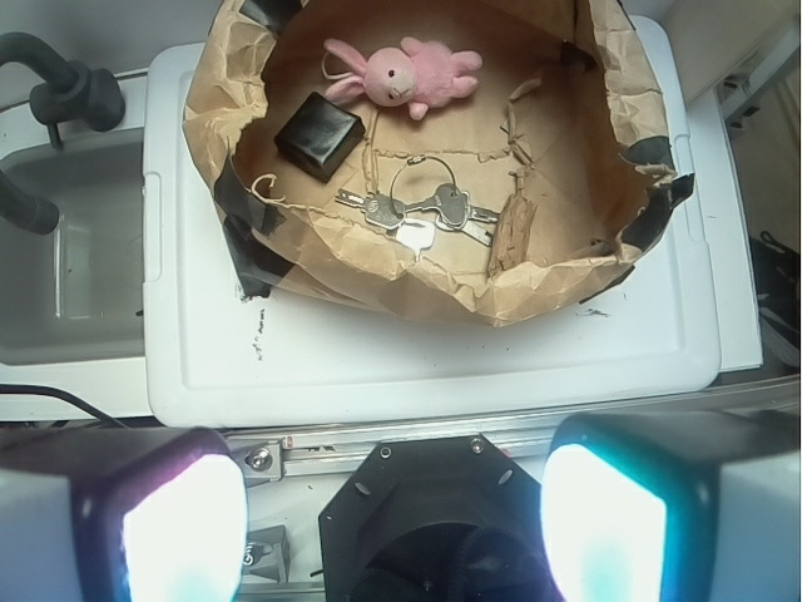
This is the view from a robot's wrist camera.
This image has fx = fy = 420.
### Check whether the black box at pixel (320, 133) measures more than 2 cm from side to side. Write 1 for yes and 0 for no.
1

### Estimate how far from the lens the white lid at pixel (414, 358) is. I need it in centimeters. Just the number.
28.4

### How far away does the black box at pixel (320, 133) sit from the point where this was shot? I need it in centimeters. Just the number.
27.6

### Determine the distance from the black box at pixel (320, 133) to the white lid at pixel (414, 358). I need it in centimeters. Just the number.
16.5

